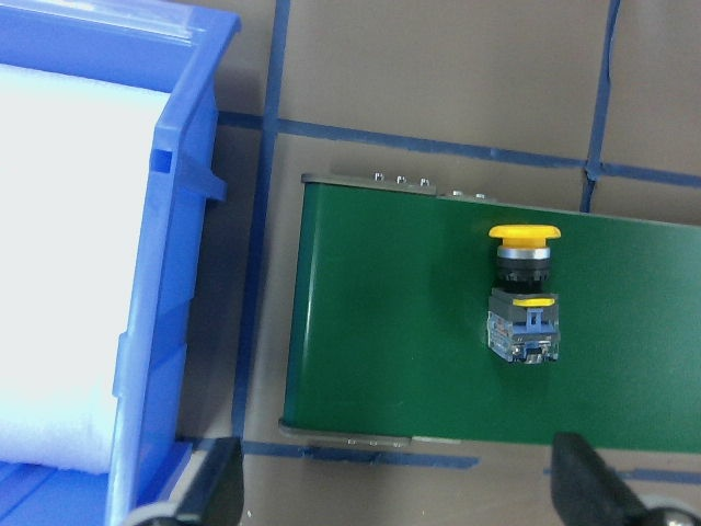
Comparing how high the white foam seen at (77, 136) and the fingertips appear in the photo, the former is higher.
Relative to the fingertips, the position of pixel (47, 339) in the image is higher.
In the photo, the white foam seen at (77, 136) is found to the left of the gripper.
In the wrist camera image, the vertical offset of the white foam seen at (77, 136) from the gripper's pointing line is 0.12 m up.
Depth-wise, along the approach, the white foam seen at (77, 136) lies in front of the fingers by 0.18 m.
